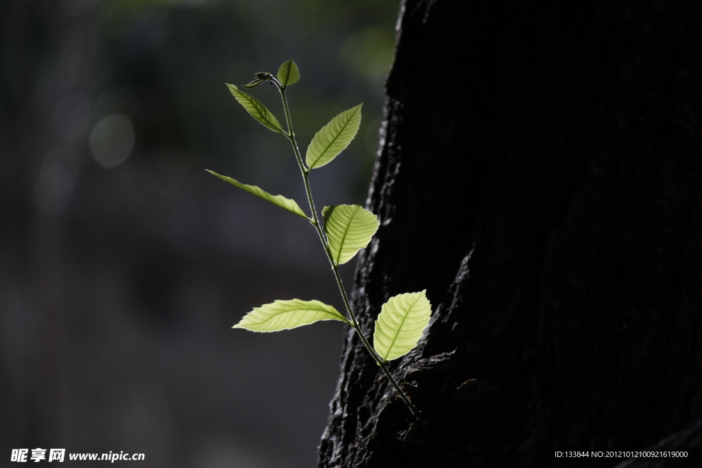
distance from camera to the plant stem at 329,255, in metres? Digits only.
0.415
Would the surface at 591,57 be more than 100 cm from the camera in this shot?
No.
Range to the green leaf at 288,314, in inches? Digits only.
15.8
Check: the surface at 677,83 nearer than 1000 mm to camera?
Yes.
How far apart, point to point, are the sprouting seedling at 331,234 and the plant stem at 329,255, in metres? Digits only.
0.019
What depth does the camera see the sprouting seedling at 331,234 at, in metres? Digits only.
0.400
